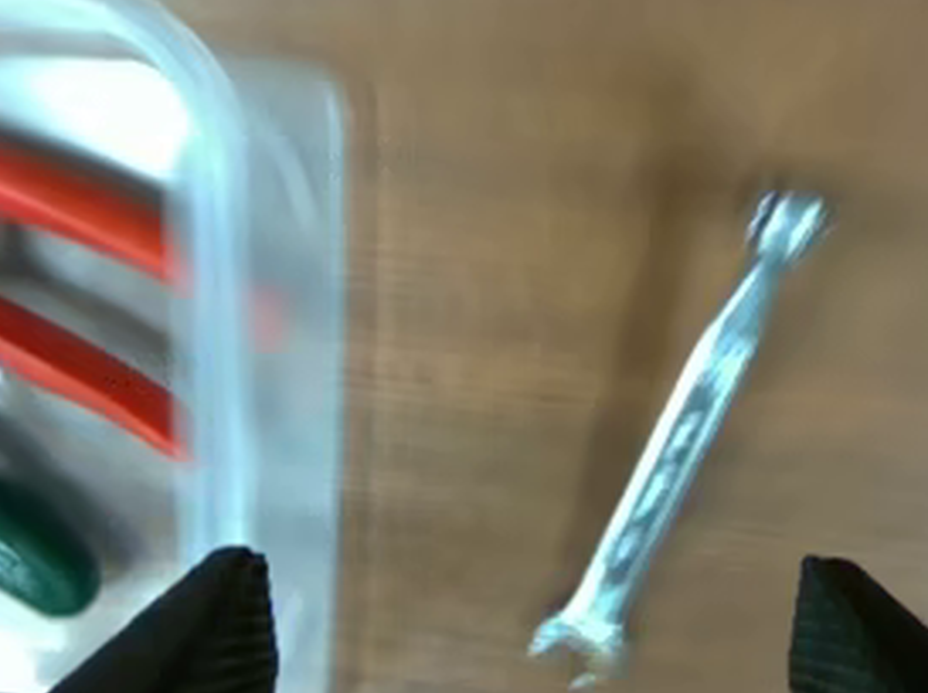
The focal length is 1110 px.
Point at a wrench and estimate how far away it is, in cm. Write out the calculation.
Pixel: (786, 232)
Edge pixels: (576, 653), (814, 195)
Apparent size = sqrt((814 - 576)^2 + (653 - 195)^2) = 516 px
Real size: about 11.7 cm
Depth = focal length * real size / apparent size = 1110 * 11.7 / 516 = 25.2 cm
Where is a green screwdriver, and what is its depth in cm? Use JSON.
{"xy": [15, 541], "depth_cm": 25.4}
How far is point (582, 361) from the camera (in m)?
0.245
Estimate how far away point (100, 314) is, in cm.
25.8
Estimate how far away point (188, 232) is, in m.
0.253
